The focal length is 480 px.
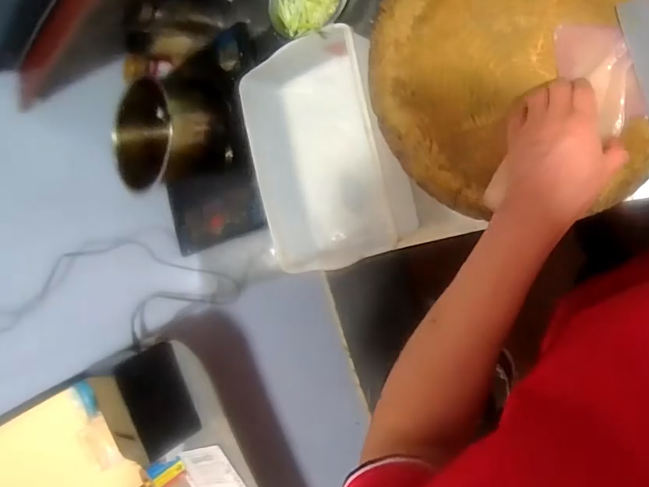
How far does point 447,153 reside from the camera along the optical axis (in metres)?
0.54

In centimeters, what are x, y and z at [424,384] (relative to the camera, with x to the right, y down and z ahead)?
(7.8, 11.3, 36.9)

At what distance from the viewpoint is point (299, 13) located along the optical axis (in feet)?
2.41

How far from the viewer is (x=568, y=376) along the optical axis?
273 millimetres

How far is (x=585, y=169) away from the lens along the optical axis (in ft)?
1.21

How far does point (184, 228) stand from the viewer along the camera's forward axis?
965 mm

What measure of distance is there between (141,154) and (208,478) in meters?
0.58

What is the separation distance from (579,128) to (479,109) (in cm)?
15.9

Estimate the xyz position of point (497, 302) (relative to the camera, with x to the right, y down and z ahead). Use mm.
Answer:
(141, 48, 372)

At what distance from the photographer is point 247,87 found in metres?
0.77

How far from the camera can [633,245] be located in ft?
3.79

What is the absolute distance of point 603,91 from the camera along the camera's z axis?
0.41 metres

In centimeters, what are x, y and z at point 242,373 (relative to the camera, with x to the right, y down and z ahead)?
(-16.5, 23.5, 88.8)

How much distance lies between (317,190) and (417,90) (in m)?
0.28

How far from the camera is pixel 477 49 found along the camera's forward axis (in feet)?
1.68
